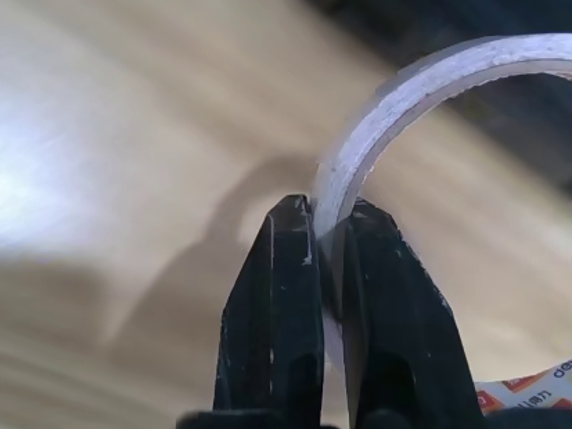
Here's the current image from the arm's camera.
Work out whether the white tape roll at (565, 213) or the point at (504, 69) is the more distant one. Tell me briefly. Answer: The white tape roll at (565, 213) is further away.
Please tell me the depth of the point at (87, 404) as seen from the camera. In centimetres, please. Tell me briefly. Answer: Looks like 14.8 cm.
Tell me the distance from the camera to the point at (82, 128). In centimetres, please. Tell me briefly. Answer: Around 15.4 cm.
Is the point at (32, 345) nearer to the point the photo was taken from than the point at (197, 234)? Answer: yes
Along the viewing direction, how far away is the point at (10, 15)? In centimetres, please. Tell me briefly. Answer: 14.7 cm, roughly.
